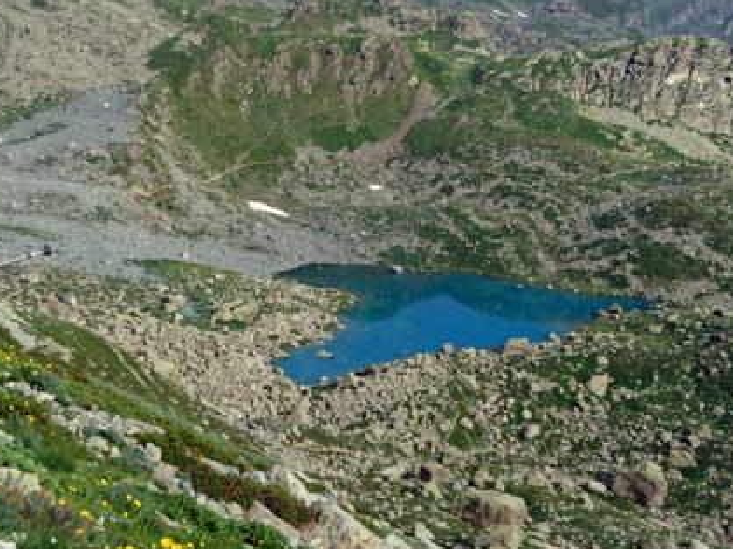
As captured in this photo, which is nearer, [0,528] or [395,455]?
[0,528]

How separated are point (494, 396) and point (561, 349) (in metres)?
12.7

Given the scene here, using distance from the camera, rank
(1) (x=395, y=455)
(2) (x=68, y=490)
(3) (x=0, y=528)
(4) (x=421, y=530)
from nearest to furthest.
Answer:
(3) (x=0, y=528) < (2) (x=68, y=490) < (4) (x=421, y=530) < (1) (x=395, y=455)

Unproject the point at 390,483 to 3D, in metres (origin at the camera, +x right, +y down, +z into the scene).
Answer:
(1.23, 12.23, 47.85)

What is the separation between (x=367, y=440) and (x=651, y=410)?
87.4 ft

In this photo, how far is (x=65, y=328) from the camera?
50.2 m

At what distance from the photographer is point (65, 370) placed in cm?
3482

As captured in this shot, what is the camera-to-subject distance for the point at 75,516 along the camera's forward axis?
1171 cm

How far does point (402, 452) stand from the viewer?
57.2 metres

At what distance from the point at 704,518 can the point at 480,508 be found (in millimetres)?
21543

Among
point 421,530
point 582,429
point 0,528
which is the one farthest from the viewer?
point 582,429

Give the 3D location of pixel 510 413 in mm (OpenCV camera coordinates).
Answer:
(11495, 11261, 66679)

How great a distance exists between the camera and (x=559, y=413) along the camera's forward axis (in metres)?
68.5

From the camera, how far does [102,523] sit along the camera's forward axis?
12275mm

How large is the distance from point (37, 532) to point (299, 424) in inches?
1924

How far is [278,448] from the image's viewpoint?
49367 mm

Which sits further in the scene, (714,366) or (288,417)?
(714,366)

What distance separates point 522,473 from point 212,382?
2396 cm

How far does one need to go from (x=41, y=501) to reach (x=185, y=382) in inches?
1941

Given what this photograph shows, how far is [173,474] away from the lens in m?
20.4

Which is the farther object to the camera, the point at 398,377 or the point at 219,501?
the point at 398,377

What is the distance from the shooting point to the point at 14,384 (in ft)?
76.6

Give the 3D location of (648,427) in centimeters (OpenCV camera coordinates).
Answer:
(2262, 1233, 6740)
